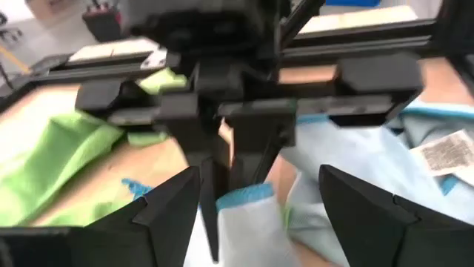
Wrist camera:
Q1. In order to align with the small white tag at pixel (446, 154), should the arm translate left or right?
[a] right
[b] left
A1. a

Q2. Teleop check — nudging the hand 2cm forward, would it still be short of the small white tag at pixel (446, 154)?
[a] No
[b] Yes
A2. b

